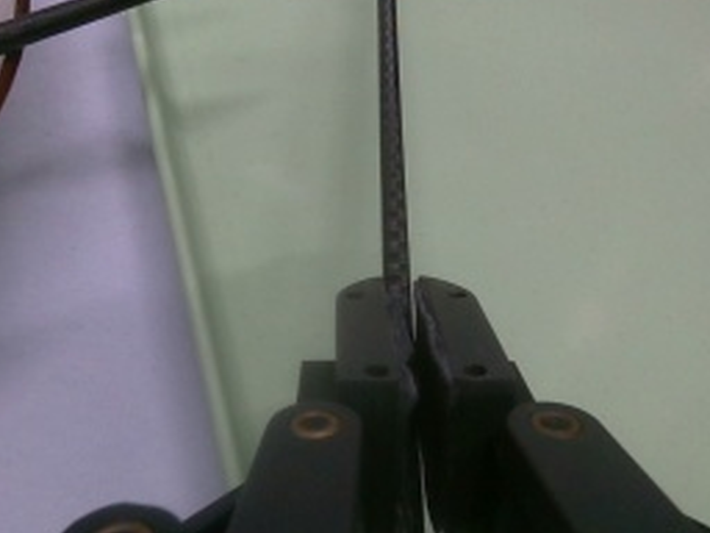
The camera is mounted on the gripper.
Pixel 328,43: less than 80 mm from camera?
no
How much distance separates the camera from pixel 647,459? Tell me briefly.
It's about 146 mm away.
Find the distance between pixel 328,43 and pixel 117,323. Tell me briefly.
Close to 100 mm.
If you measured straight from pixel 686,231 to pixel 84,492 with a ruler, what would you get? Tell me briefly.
I'd say 177 mm.
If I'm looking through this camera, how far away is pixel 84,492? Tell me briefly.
Maybe 110 mm.
